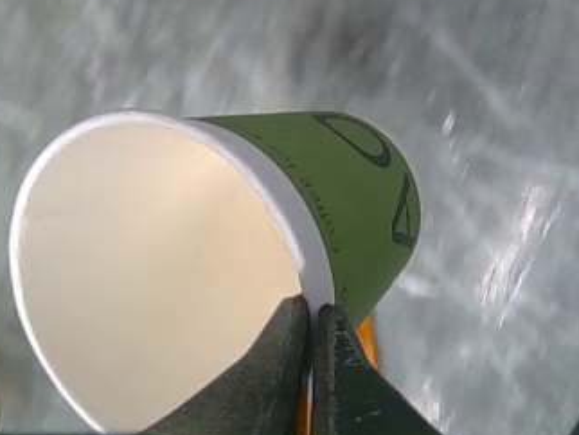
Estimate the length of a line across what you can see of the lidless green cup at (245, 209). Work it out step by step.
Real span ≈ 11.5 cm
Edge pixels: (21, 320), (389, 139)
Apparent span = √((389 − 21)² + (320 − 139)²) = 410 px
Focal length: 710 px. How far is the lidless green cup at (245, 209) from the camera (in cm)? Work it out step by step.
Depth = focal length × real span ÷ apparent span = 710 × 11.5 ÷ 410 = 19.9 cm
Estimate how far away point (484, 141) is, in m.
0.353
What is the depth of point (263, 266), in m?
0.212
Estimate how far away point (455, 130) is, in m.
0.353
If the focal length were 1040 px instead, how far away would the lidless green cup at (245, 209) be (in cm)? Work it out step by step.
Depth = focal length × real span ÷ apparent span = 1040 × 11.5 ÷ 410 = 29.2 cm
